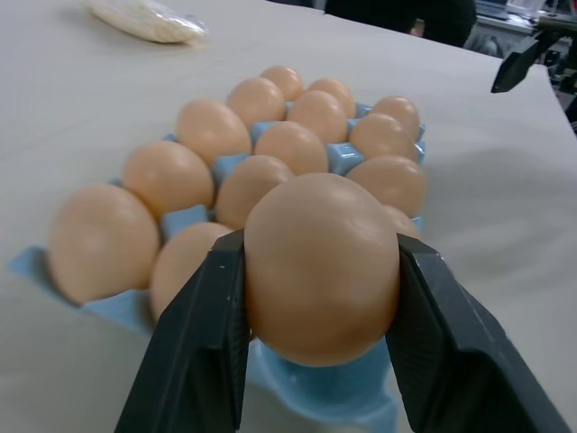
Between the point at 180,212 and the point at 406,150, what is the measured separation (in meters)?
0.14

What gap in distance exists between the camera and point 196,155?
168mm

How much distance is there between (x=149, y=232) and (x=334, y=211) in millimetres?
84

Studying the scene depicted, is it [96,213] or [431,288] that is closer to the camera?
[431,288]

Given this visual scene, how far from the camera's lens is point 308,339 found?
2.98 inches

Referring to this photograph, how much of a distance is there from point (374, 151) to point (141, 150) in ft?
0.42

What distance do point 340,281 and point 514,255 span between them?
0.19m

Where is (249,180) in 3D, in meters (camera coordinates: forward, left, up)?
(0.165, 0.018, 0.017)

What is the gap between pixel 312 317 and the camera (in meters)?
0.07

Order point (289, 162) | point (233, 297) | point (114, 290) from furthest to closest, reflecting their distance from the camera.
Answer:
point (289, 162)
point (114, 290)
point (233, 297)

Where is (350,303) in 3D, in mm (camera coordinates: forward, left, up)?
(74, -13, -18)

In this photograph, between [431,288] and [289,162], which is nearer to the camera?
[431,288]

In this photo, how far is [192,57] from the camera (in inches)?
16.30

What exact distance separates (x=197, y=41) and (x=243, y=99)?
291 mm

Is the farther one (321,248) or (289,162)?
(289,162)

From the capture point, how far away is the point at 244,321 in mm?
77

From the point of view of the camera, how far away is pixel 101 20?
1.481ft

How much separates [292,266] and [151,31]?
428 mm

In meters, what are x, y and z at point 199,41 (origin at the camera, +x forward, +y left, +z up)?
(0.458, 0.115, 0.232)

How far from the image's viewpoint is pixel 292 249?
0.249ft

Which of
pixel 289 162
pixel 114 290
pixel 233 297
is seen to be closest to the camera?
pixel 233 297

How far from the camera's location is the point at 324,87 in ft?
0.84

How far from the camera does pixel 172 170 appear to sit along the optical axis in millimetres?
152
